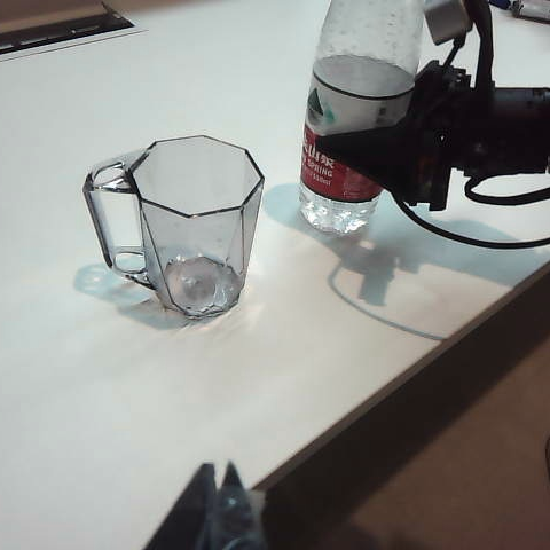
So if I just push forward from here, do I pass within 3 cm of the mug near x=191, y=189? No
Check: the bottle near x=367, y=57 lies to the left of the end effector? No
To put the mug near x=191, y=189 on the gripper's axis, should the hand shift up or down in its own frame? Down
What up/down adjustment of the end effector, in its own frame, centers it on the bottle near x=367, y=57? 4.0 cm up
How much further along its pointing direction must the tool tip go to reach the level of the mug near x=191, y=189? 27.4 cm
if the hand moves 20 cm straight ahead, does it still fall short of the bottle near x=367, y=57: Yes
